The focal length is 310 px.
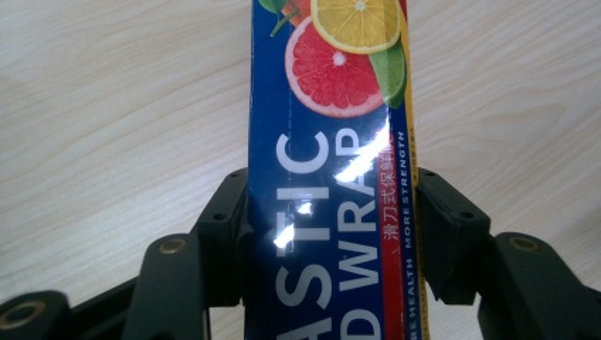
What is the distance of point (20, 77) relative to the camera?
7.57 inches

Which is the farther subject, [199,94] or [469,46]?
[469,46]

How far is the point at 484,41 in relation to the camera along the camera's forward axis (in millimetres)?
225

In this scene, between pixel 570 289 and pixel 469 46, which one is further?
pixel 469 46

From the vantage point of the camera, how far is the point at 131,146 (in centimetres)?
19.3

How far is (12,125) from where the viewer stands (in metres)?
0.19

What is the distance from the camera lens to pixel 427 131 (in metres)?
0.21

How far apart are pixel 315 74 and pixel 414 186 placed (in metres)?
0.04

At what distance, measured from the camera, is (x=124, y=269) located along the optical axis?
18.3cm

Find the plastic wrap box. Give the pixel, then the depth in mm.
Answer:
(333, 176), 82 mm

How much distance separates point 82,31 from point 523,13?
31.4 centimetres

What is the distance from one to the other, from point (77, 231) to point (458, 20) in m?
0.29

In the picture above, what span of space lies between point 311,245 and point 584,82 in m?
0.27

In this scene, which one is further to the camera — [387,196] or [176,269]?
[387,196]

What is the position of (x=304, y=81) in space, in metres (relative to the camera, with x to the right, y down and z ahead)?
(0.001, -0.025, 0.087)

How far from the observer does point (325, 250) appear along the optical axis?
7.9cm

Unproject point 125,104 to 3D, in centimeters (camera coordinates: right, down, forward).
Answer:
(-11.2, -4.2, 19.6)

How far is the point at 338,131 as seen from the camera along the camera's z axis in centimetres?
8.4
